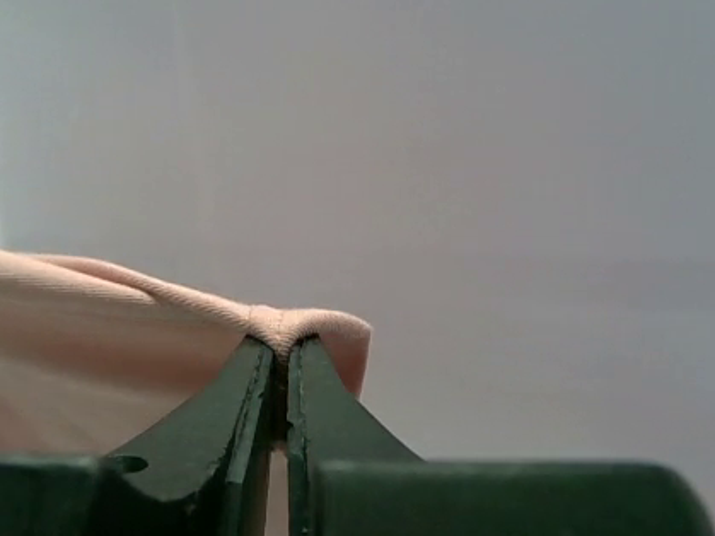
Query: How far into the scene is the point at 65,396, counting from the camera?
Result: 0.182 m
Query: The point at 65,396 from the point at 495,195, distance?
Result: 0.601 m
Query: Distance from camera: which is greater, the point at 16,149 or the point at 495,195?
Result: the point at 16,149
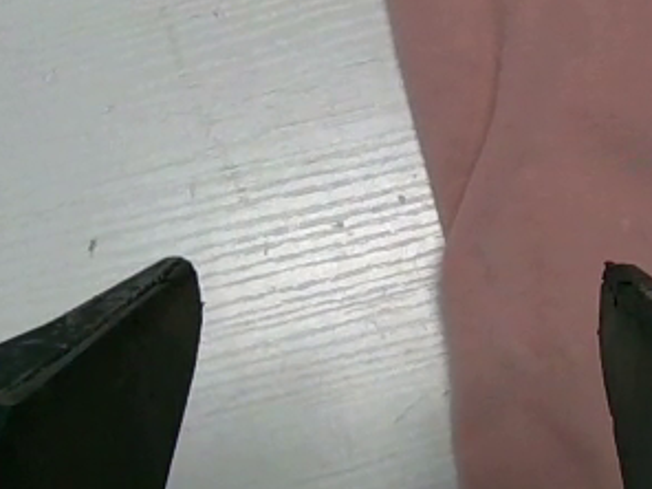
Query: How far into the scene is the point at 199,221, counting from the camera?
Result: 0.245 m
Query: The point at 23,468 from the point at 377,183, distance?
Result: 0.164 m
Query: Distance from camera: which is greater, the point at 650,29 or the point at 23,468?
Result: the point at 650,29
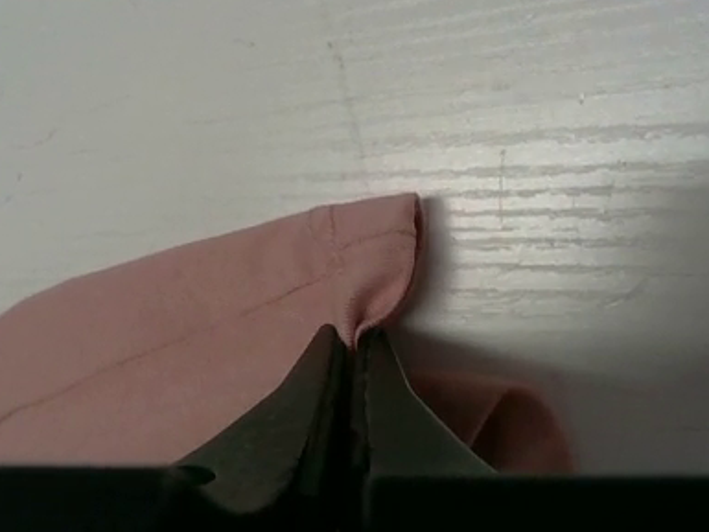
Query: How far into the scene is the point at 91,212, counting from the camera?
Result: 0.188 m
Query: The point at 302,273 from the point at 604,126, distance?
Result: 0.071 m
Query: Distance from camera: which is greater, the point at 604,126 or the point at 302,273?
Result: the point at 302,273
